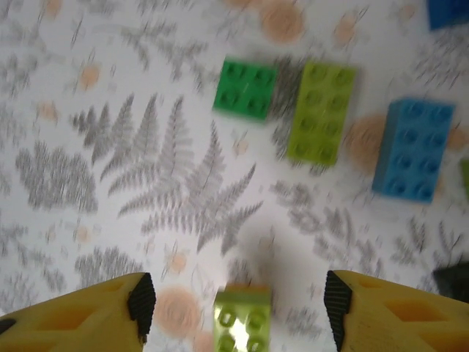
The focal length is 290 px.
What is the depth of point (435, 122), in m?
0.17
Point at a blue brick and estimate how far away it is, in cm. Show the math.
Location: (418, 122)
Edges: (402, 198), (423, 100)
Size in pixels = √((423 − 402)² + (198 − 100)²) = 100 px
True size ≈ 6.2 cm
Depth = focal length × true size ÷ size in pixels = 290 × 6.2 ÷ 100 = 18.0 cm
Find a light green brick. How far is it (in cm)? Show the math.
Location: (326, 87)
Edges: (310, 161), (331, 64)
Size in pixels = √((331 − 310)² + (161 − 64)²) = 99 px
True size ≈ 6.2 cm
Depth = focal length × true size ÷ size in pixels = 290 × 6.2 ÷ 99 = 18.2 cm
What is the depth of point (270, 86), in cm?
16.3
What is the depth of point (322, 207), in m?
0.20
